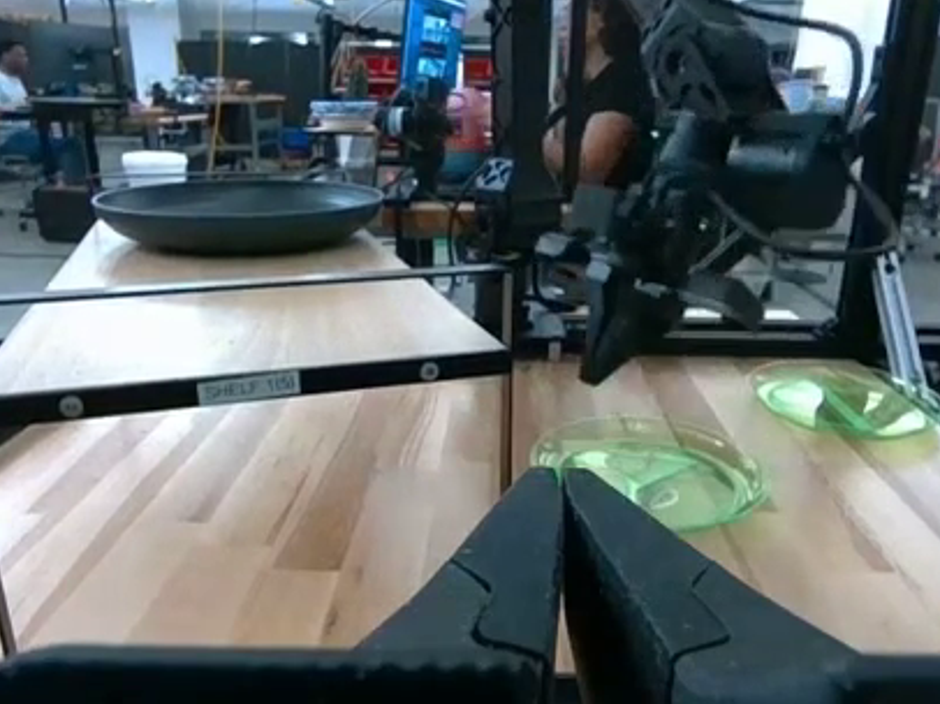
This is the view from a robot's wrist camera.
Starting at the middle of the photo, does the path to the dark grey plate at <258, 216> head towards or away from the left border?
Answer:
Towards
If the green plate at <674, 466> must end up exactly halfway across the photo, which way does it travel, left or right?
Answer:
Left
